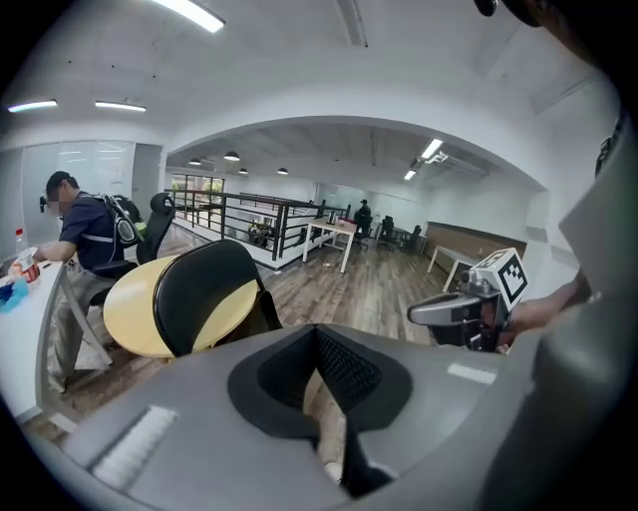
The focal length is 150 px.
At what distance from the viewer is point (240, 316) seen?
0.404 meters

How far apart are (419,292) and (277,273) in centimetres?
240.0

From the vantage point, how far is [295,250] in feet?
9.398

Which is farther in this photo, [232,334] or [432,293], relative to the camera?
[432,293]

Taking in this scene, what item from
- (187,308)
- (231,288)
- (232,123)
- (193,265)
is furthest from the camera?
(232,123)

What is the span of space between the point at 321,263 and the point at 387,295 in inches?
49.13

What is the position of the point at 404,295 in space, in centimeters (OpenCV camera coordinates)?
(142.3, 69.4, 210.3)

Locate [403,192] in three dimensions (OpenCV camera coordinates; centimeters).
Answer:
(359.1, -239.6, 527.4)

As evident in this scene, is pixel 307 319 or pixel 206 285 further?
pixel 307 319

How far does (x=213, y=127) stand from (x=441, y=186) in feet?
24.057

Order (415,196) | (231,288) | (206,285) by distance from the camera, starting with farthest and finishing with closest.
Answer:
(415,196) → (231,288) → (206,285)

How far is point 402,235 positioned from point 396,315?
4.750 m

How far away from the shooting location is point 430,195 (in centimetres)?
489.5

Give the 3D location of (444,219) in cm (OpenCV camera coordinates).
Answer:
(446.2, -112.1, 413.2)

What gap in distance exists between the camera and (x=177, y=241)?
7.922ft

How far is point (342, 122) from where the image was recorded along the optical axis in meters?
1.519

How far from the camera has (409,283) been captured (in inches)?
100.67

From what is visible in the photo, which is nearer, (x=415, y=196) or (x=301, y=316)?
(x=301, y=316)

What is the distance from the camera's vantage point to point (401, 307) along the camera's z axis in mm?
1783

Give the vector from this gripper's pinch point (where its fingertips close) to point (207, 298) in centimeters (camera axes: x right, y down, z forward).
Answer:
(-31.0, 8.2, 25.8)

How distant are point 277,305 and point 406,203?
20.092 feet

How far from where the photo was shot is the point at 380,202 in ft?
18.574

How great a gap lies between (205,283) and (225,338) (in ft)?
0.543

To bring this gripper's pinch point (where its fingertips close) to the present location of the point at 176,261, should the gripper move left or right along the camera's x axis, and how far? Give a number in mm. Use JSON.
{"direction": "left", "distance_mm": 332}

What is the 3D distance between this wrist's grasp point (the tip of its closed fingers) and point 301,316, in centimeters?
141.3

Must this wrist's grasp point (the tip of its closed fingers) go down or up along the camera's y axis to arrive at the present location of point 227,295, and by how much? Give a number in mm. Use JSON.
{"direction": "down", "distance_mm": 96}

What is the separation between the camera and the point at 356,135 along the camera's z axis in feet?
12.926
